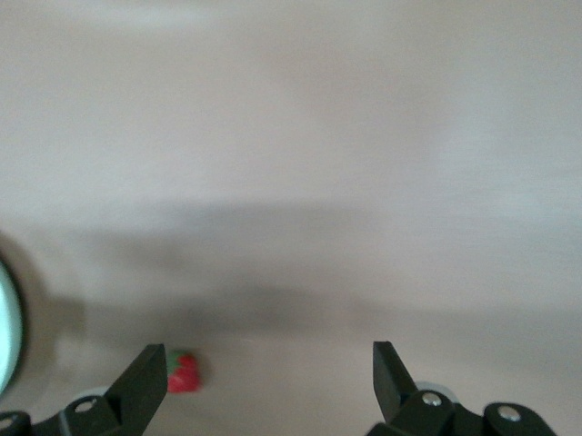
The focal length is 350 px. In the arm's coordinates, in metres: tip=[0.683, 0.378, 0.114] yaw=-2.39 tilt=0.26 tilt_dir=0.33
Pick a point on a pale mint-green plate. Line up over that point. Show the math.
Pale mint-green plate: pixel (11, 313)
Where the gripper would land: (312, 294)
Offset right in the image ≈ -0.274 m
Offset up in the image ≈ -0.023 m
Image right, in the arm's axes = (cos(yaw), sin(yaw)) = (cos(-2.39), sin(-2.39)) = (-0.731, -0.683)
Image up, in the arm's axes = (-sin(yaw), cos(yaw)) = (0.683, -0.731)
Move = offset right × image right + offset up × image up = -0.274 × (-0.731, -0.683) + (-0.023) × (0.683, -0.731) = (0.185, 0.204) m
Target = tip + move = (0.683, 0.378) + (0.185, 0.204) = (0.868, 0.582) m
Distance to move = √(0.185² + 0.204²) = 0.275 m
Lined up to begin with (within 0.02 m)? 0.275 ≥ 0.02, so no
